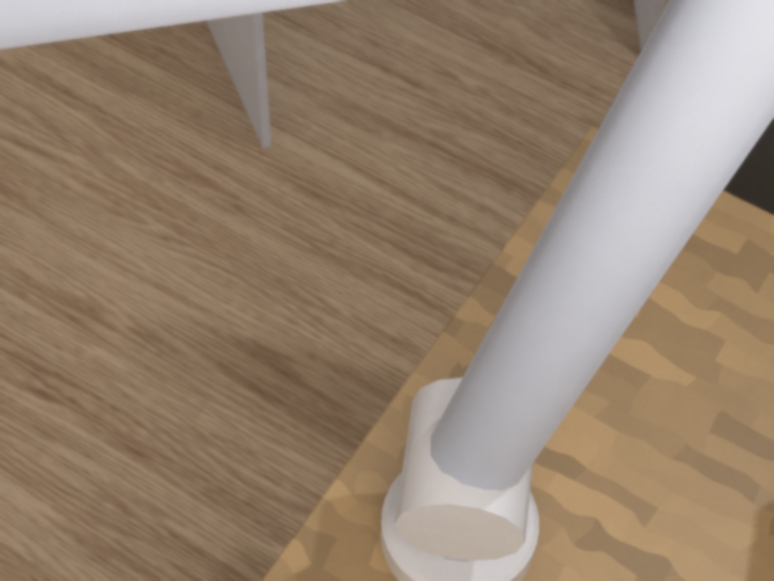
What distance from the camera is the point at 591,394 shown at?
1301 mm

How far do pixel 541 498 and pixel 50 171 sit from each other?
4.946 ft

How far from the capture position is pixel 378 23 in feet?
8.996

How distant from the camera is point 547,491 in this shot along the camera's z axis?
125.3 centimetres

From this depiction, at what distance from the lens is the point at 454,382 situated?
1.123 meters

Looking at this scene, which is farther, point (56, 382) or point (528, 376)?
point (56, 382)

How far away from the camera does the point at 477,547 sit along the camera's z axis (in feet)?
3.677

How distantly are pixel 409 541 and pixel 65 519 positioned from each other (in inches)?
47.50

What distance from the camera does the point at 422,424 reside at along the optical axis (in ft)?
3.674

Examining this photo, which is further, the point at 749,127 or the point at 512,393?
the point at 512,393

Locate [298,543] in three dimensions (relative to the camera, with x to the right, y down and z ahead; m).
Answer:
(-0.068, 0.195, 1.225)

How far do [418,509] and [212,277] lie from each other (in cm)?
141.3

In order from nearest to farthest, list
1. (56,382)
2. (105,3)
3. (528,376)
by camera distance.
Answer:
(105,3) → (528,376) → (56,382)

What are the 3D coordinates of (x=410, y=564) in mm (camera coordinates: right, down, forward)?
(18, 203, 1181)

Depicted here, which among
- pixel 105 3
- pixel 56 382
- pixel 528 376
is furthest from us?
pixel 56 382

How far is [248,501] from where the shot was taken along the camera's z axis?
2.252 meters

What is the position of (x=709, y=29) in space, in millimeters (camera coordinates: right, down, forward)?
(140, -113, 687)

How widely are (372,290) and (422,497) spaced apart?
4.515 feet

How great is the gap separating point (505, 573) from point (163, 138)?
155.9 cm

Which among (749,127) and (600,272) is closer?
(749,127)

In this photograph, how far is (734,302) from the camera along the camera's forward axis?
135.2 cm

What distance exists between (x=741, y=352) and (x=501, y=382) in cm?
42.4

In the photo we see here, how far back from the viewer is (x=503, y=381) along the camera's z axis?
964 mm
